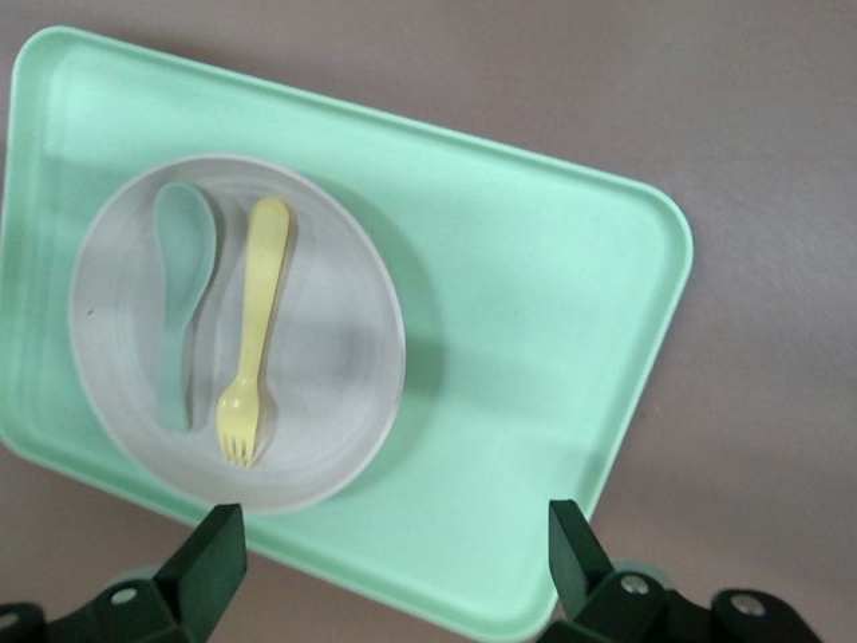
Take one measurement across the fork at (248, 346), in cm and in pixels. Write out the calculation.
Actual size ≈ 15.7 cm
Opposite edges: (231, 462), (271, 197)
Size in pixels = √((271 - 231)² + (462 - 197)²) = 268 px
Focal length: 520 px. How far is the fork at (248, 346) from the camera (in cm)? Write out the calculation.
Depth = focal length × actual size / size in pixels = 520 × 15.7 / 268 = 30.5 cm
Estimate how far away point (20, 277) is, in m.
0.32
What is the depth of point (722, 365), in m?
0.26
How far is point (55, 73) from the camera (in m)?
0.29
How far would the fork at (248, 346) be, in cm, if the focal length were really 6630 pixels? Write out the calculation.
Depth = focal length × actual size / size in pixels = 6630 × 15.7 / 268 = 388.4 cm
